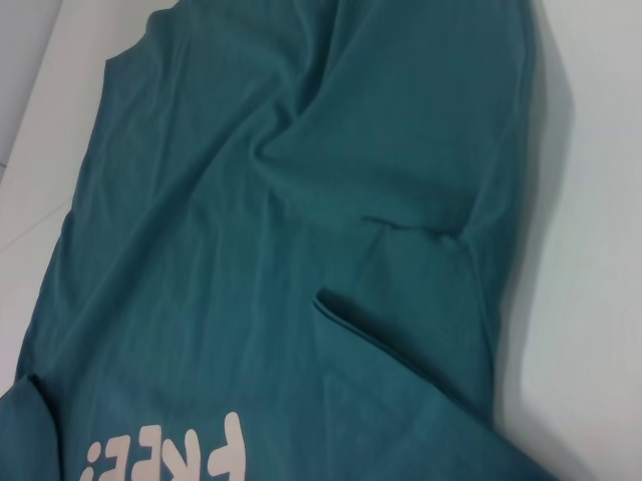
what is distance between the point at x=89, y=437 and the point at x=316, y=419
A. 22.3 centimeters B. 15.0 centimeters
A

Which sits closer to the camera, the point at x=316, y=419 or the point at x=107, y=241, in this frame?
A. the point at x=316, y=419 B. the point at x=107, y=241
A

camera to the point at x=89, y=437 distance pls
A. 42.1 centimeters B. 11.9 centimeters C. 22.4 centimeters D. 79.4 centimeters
A

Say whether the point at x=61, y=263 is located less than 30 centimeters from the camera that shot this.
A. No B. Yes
A

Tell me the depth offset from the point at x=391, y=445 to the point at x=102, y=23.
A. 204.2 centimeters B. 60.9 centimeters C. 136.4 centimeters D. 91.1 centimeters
B

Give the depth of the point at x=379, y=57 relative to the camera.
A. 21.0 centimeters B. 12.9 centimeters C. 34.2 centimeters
C

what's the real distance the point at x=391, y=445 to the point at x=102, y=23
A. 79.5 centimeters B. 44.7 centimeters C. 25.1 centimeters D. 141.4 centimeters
A

